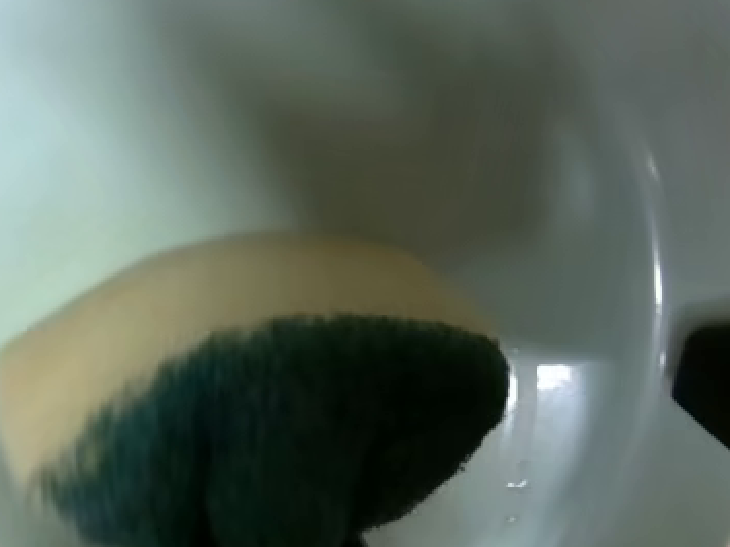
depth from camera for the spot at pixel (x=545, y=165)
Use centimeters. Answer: About 10.0 cm.
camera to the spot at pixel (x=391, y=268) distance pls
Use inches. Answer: Maybe 3.6 in.
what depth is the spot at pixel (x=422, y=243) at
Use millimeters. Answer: Somewhere near 95 mm.
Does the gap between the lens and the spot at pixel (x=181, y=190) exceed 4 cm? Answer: yes
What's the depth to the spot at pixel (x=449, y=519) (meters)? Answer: Around 0.115 m.
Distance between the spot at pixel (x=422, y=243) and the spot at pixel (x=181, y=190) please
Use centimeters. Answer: Straight line: 3.5 cm.
